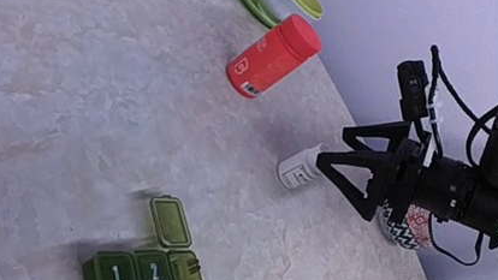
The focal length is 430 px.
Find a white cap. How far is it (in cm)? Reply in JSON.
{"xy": [297, 168], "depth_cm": 45.1}
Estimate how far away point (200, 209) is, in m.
0.37
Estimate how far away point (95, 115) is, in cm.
34.0
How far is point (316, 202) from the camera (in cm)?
50.0
